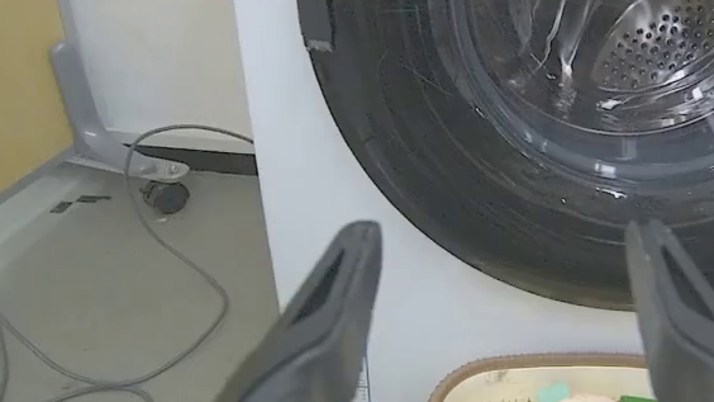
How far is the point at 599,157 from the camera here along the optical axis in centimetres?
50.2

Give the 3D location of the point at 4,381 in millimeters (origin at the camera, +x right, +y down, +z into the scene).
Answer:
(-415, 217, 856)

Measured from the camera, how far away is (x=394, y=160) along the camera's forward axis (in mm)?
483

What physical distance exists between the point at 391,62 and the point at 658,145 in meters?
0.234

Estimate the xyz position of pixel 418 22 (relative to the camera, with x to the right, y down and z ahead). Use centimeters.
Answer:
(4.3, -12.7, 44.7)

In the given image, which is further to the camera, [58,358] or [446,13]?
[58,358]

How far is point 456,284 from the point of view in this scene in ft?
1.873

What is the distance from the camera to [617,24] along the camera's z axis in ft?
1.493

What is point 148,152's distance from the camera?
127.8 cm

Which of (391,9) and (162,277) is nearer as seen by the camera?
(391,9)

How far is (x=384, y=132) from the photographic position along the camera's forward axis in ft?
1.554

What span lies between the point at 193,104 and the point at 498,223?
0.833 metres

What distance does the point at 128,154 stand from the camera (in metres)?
1.216

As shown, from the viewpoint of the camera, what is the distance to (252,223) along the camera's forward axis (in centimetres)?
110.1

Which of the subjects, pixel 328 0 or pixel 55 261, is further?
pixel 55 261

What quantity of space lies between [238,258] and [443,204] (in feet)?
1.952

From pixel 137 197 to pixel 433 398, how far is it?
2.697ft

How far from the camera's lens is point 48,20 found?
1.115 meters

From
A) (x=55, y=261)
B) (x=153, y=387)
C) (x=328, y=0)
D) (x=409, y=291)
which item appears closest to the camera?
(x=328, y=0)

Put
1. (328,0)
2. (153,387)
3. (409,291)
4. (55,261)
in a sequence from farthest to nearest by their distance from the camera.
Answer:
1. (55,261)
2. (153,387)
3. (409,291)
4. (328,0)

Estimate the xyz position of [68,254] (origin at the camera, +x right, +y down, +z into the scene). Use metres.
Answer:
(-0.430, 0.083, 1.077)

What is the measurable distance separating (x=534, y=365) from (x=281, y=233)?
263 mm

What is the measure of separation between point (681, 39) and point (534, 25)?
11.7 cm
